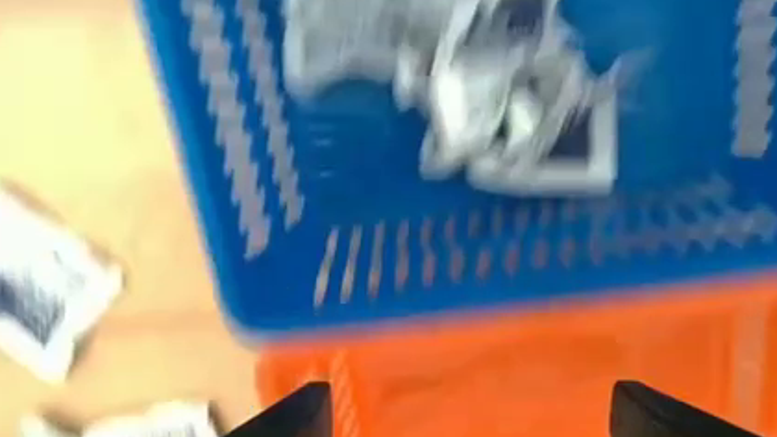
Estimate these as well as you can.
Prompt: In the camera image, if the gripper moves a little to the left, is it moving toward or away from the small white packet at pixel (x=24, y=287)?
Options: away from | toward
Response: toward

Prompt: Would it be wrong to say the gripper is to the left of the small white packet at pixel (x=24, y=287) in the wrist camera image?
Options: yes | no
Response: yes

